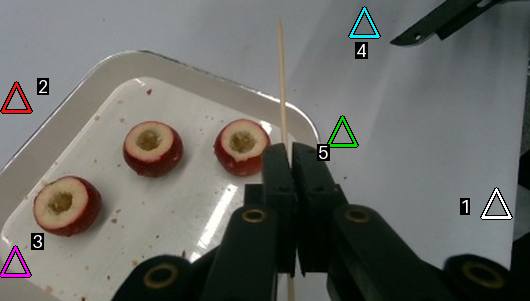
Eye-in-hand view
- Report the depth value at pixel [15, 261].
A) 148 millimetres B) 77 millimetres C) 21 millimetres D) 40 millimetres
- A) 148 millimetres
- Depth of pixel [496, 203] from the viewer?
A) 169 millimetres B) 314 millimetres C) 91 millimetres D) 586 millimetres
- A) 169 millimetres
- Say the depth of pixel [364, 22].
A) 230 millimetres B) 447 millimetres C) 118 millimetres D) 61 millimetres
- A) 230 millimetres
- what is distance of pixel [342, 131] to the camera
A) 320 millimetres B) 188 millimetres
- B) 188 millimetres
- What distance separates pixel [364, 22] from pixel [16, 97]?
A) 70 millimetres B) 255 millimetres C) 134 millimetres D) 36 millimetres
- B) 255 millimetres
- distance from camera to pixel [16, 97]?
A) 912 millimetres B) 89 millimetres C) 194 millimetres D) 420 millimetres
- C) 194 millimetres
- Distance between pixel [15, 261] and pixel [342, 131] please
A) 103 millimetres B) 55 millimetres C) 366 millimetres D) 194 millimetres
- D) 194 millimetres
